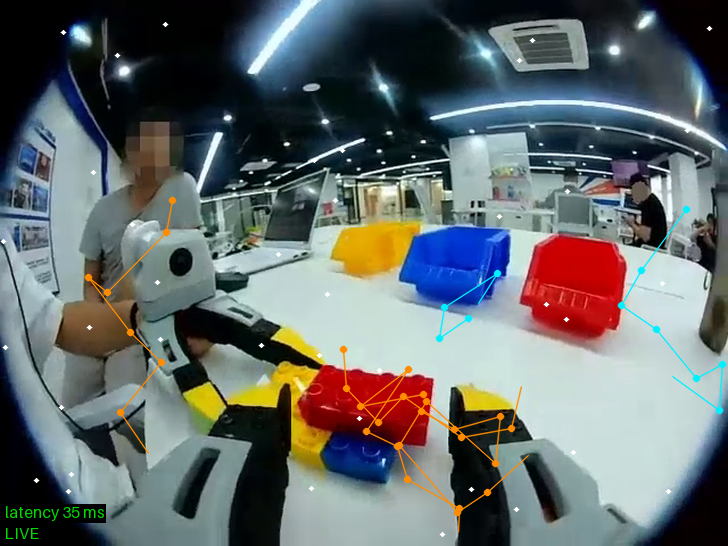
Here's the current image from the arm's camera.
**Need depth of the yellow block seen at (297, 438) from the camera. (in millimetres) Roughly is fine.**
98 mm

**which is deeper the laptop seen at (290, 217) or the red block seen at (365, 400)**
The laptop

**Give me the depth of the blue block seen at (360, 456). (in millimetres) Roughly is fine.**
86 mm

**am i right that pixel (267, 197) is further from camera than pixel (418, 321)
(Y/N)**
Y

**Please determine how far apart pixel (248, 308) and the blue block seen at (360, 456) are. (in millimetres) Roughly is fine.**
157 mm

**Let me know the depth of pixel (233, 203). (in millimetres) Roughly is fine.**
4906 mm

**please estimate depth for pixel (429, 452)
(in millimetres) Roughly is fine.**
103 mm

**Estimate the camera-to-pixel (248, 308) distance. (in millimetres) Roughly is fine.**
192 mm

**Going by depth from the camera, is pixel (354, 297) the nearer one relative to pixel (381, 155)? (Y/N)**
Y

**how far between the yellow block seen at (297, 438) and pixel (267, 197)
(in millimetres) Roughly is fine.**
5845 mm

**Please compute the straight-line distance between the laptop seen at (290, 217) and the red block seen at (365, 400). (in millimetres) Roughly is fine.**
733 mm

